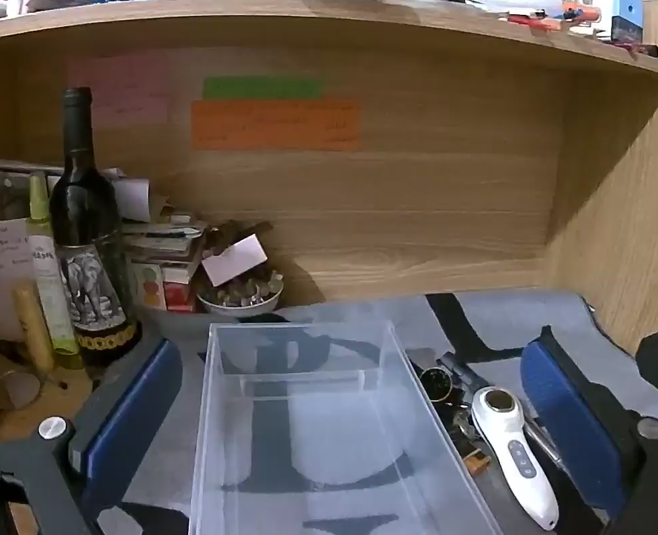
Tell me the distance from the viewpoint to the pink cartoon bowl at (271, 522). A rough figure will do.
Pink cartoon bowl not found.
